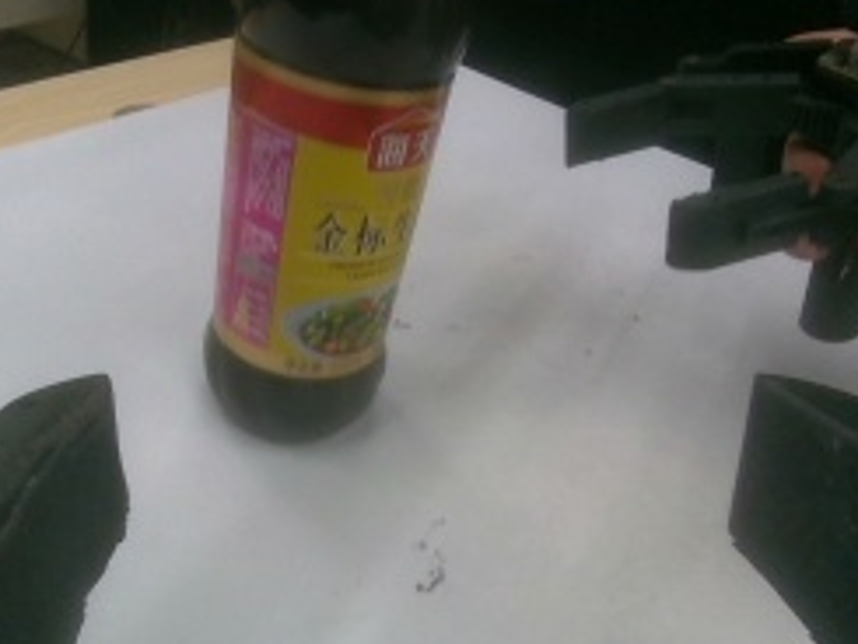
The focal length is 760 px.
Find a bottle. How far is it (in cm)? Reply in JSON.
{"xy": [351, 26], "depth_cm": 17.8}
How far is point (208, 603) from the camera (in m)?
0.221
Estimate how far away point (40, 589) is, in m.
0.071
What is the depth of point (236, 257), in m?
0.230
